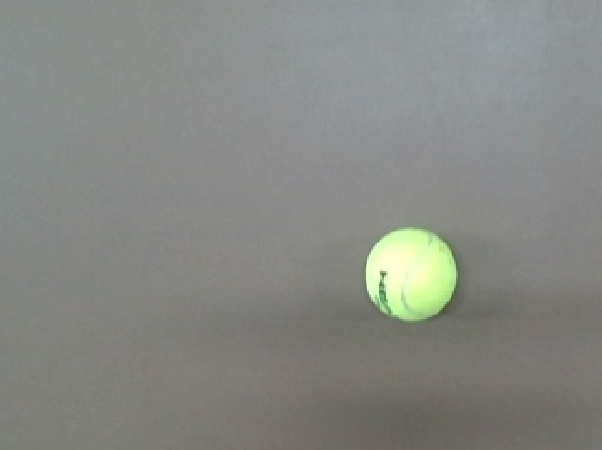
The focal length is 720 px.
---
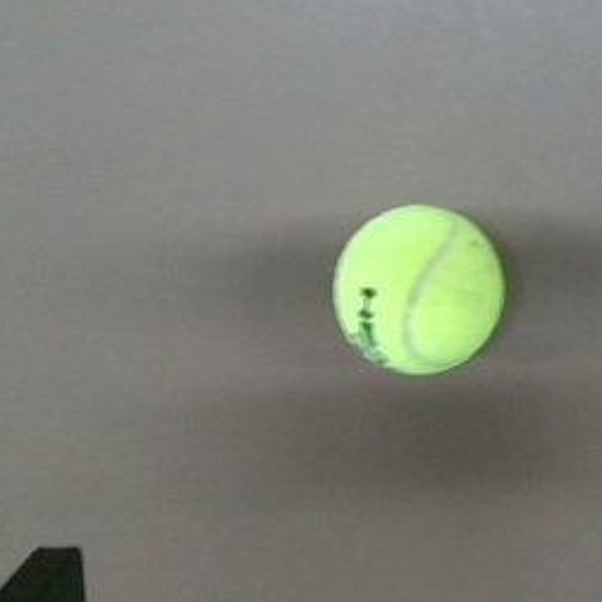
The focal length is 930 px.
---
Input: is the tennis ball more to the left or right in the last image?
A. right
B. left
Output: A.
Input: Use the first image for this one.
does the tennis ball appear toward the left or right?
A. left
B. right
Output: B.
